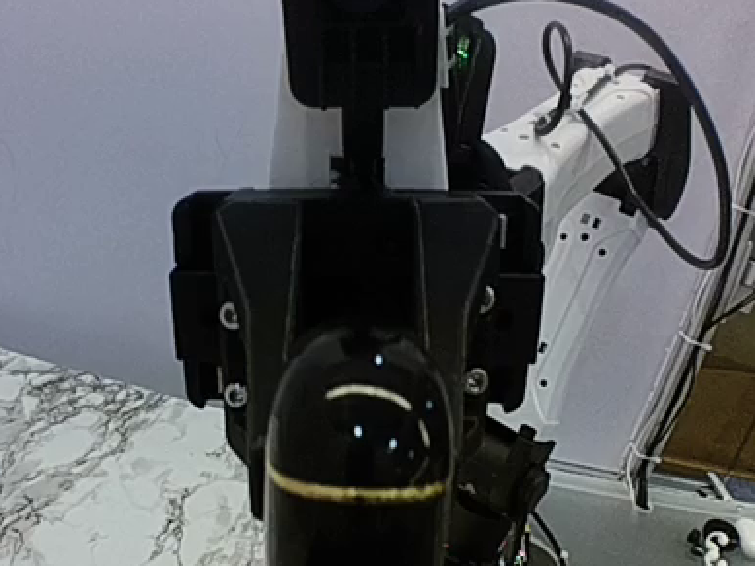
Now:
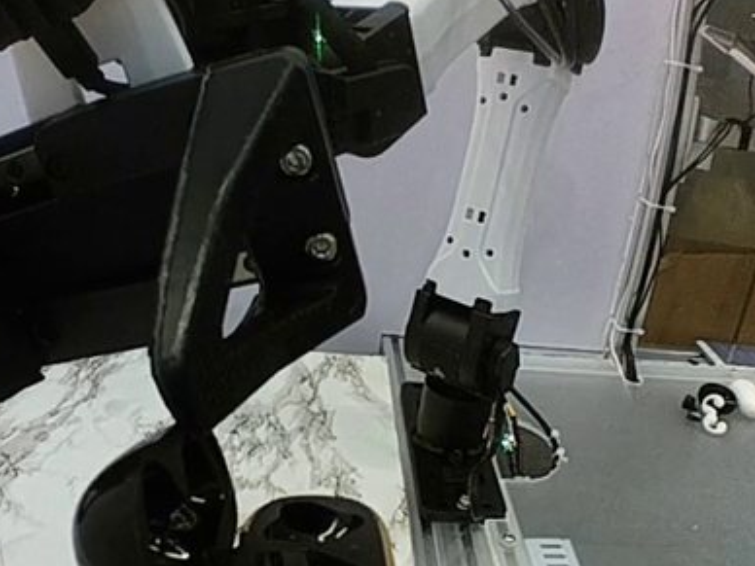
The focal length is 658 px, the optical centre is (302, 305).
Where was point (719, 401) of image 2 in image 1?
[722, 539]
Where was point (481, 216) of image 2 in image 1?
[542, 347]
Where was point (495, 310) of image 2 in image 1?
[537, 438]
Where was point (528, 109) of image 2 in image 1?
[605, 254]
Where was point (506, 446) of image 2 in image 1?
[517, 562]
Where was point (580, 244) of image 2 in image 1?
[615, 369]
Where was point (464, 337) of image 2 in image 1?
[504, 459]
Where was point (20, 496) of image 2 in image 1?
[40, 545]
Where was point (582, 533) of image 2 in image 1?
out of view
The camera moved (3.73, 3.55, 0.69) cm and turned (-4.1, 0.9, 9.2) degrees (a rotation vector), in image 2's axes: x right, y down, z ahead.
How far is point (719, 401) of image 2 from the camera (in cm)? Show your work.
Same point in image 1: (722, 539)
Lens distortion: too large to triangulate
Depth: about 62.2 cm
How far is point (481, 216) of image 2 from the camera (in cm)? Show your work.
Same point in image 1: (542, 347)
Lens distortion: too large to triangulate
Depth: about 46.3 cm
